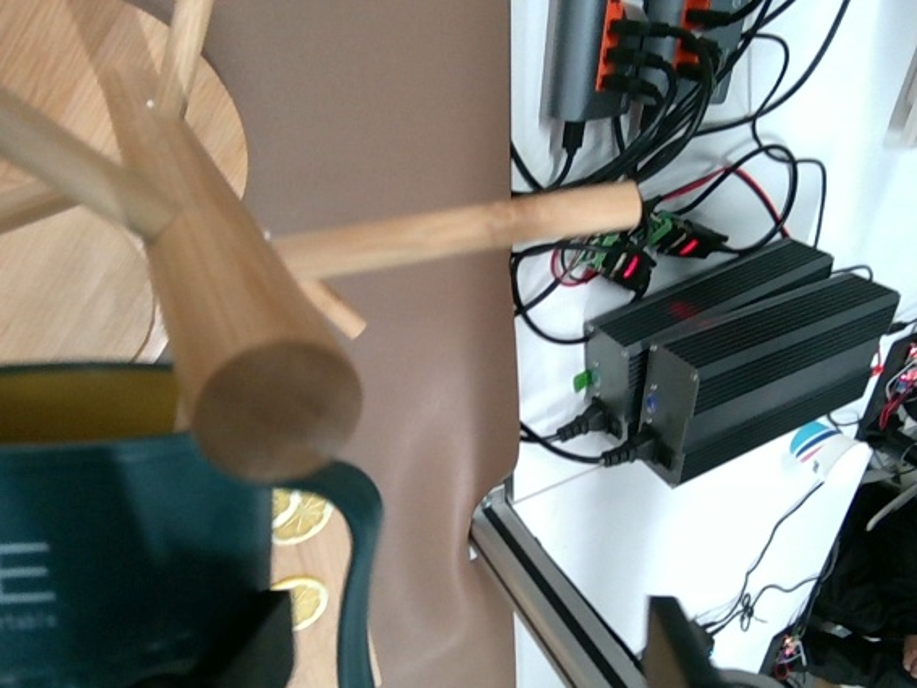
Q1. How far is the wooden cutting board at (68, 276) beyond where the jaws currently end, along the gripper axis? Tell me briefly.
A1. Around 156mm to go.

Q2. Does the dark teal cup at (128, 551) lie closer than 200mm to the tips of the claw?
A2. Yes.

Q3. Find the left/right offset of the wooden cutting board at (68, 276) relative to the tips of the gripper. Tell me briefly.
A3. Roughly 210mm to the left.

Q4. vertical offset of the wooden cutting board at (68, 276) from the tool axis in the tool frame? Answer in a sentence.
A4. That's 109mm up, gripper frame.

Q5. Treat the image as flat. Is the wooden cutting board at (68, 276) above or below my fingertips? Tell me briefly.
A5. In the image, the wooden cutting board at (68, 276) is above the fingertips.

